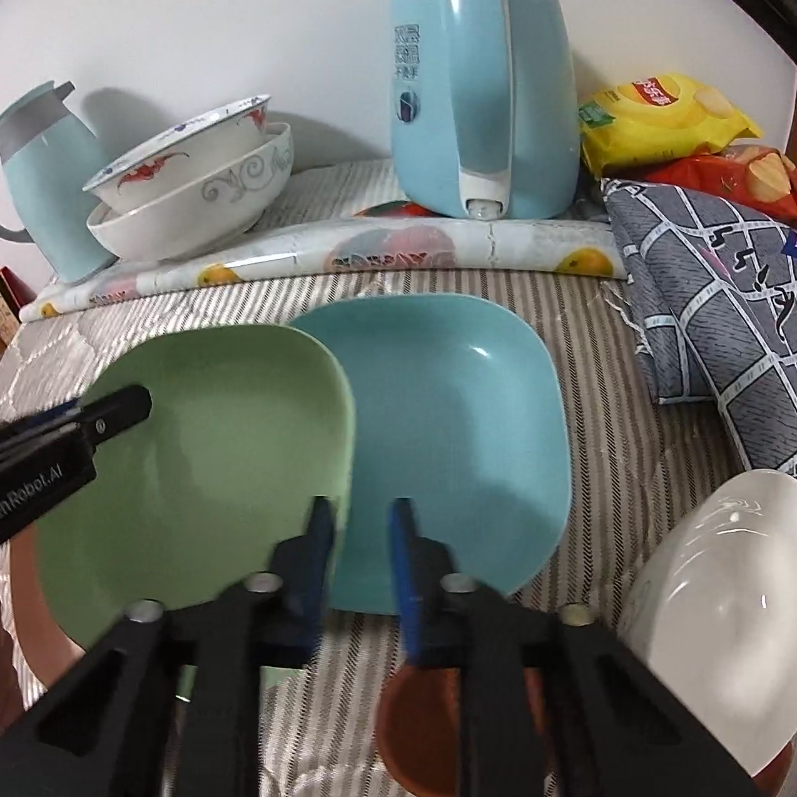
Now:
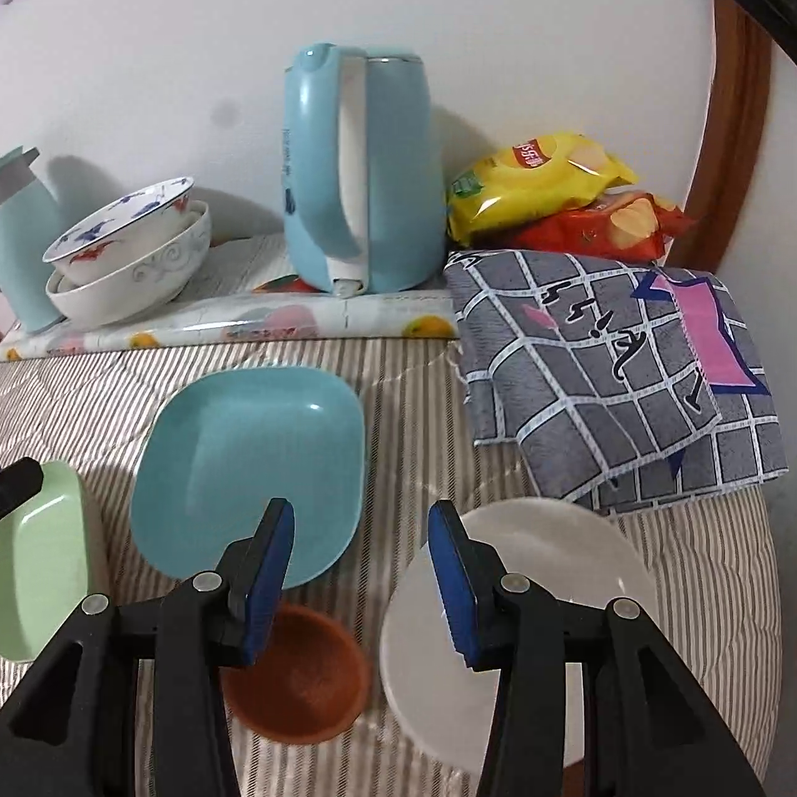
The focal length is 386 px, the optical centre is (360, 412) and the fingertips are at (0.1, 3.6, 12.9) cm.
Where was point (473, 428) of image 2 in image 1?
[655, 384]
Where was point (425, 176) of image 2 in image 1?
[566, 91]
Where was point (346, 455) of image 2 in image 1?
[533, 412]
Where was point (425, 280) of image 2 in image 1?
[563, 211]
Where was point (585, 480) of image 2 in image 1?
out of view
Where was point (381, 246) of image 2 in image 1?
[525, 164]
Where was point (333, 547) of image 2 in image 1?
[543, 536]
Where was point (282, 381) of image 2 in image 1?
[430, 314]
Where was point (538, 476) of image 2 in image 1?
[749, 442]
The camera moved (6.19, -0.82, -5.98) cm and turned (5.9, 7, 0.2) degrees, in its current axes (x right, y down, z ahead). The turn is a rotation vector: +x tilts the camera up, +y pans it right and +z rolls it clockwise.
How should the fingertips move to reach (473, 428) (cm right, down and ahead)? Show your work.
Same point in image 1: (655, 384)
Lens distortion: too large to triangulate
Depth: about 23.5 cm
Right of the camera: about 7.1 cm
Down from the camera: about 1.0 cm
Offset = (right, down, depth) - fingertips = (7.1, 1.0, 23.5) - (0.1, 3.6, 12.9) = (7.0, -2.6, 10.6) cm
Between the fingers? no
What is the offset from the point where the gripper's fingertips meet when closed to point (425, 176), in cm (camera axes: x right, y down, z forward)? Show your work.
Same point in image 1: (566, 91)
Lens distortion: too large to triangulate
Depth: about 25.3 cm
Right of the camera: about 4.9 cm
Down from the camera: about -18.1 cm
Offset = (right, down, depth) - fingertips = (4.9, -18.1, 25.3) - (0.1, 3.6, 12.9) = (4.8, -21.7, 12.4) cm
Between the fingers? no
